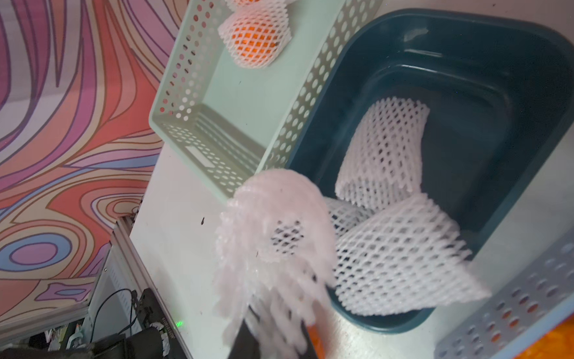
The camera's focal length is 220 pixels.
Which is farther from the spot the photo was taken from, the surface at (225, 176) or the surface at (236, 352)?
The surface at (225, 176)

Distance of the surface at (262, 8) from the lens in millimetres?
About 293 mm

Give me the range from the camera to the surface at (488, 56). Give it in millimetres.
About 188 mm

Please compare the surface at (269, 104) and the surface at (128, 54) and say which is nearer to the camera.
The surface at (269, 104)

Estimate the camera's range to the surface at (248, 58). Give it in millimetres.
About 311 mm

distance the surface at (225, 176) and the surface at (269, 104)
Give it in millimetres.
About 127 mm

